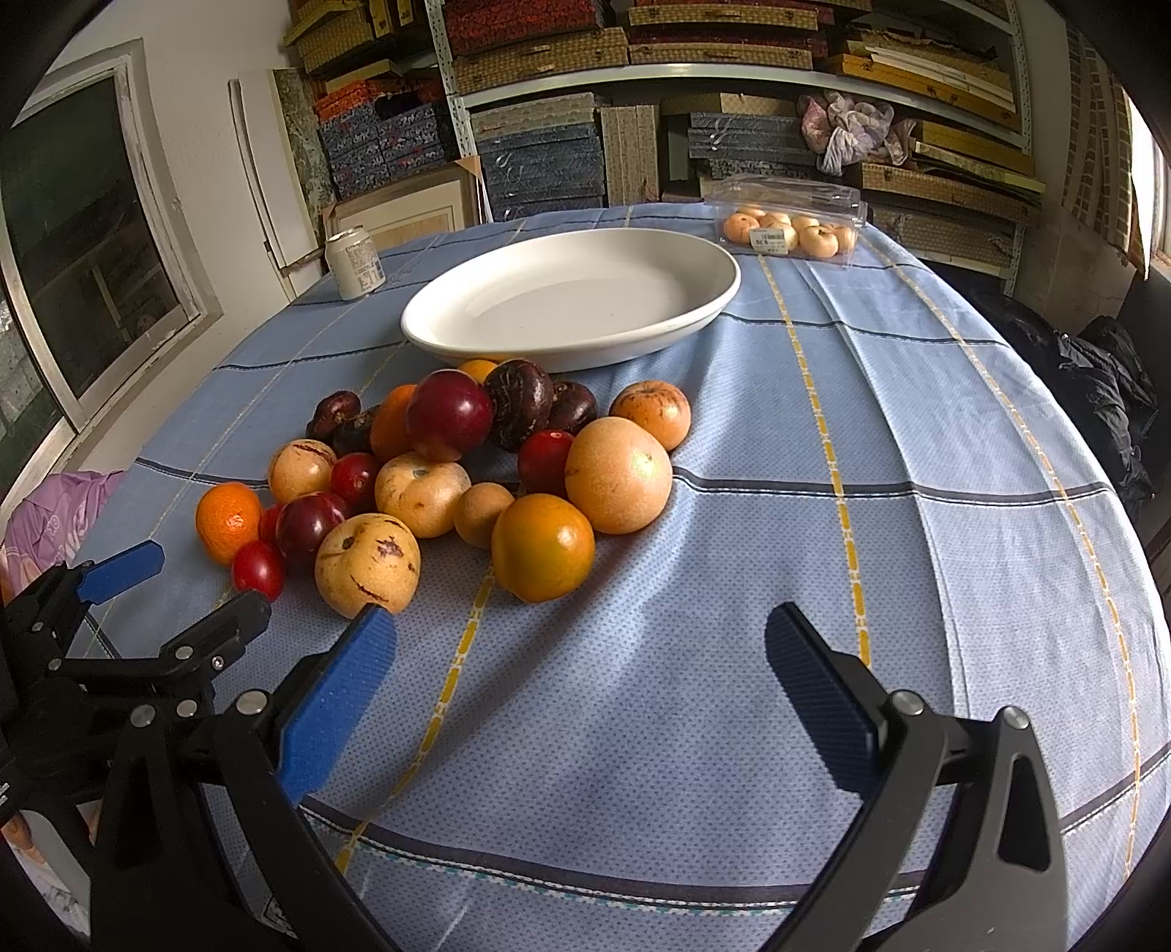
- the dark red fruit @ x=449, y=411 physical width (inches): 1.5
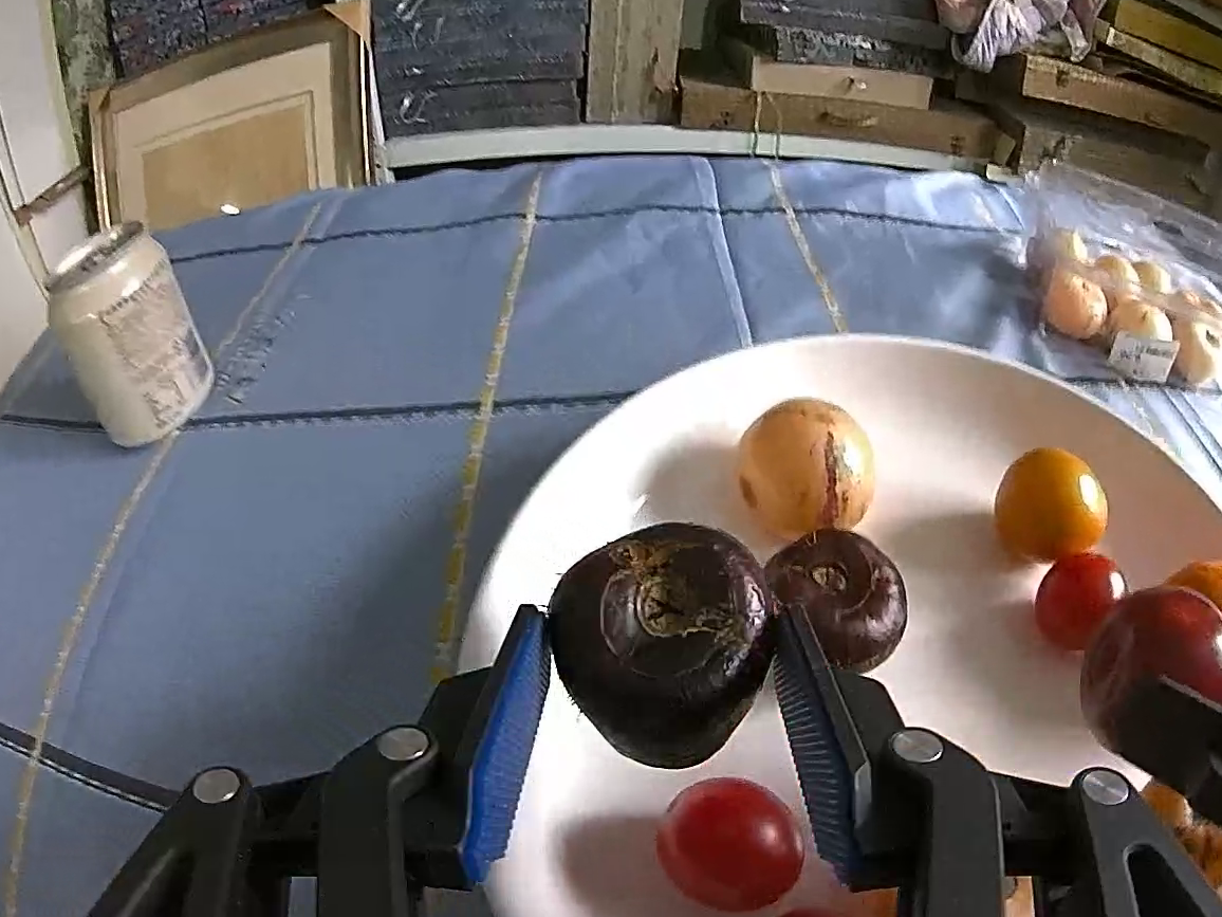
- the dark brown-purple fruit @ x=656, y=622 physical width (inches): 1.6
